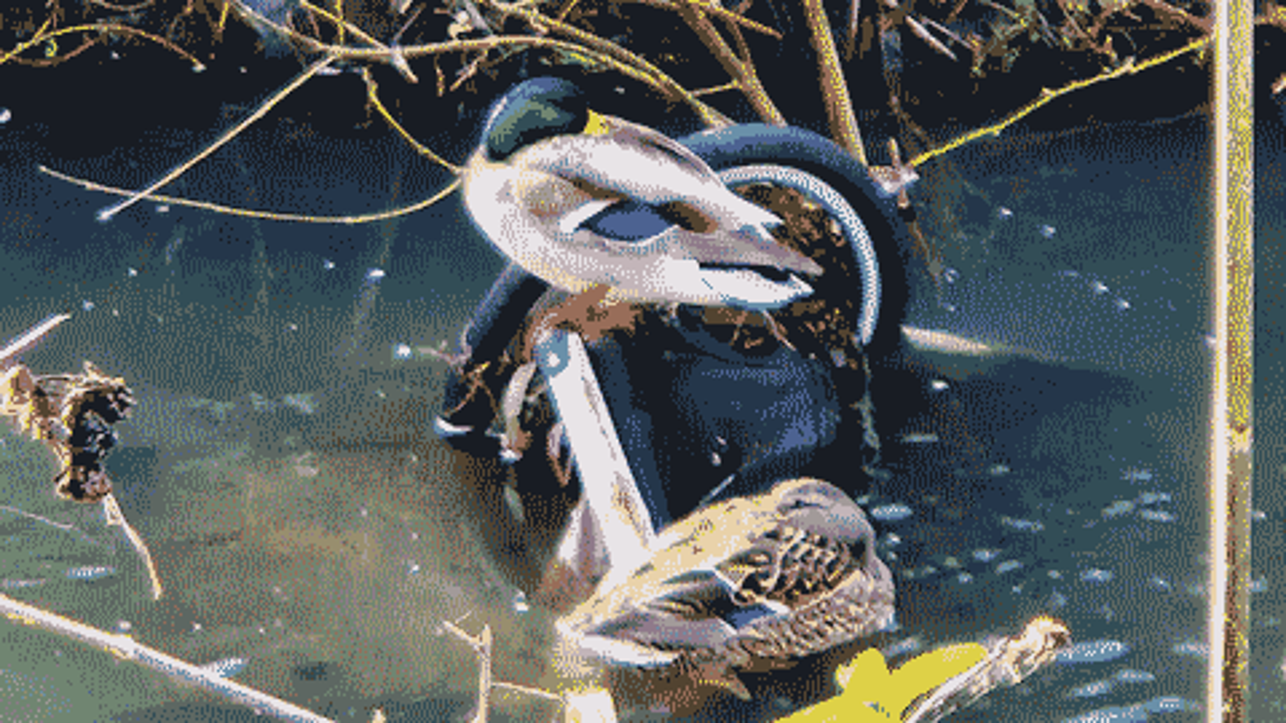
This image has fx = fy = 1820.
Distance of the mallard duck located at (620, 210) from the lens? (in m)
Maybe 1.954m.
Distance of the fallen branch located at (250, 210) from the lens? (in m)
Maybe 2.050m.
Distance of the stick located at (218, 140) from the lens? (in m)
Maybe 2.038m.
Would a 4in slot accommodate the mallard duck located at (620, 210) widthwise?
no
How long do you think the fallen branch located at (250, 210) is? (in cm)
around 46.4cm
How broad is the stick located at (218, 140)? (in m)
Roughly 0.009m.
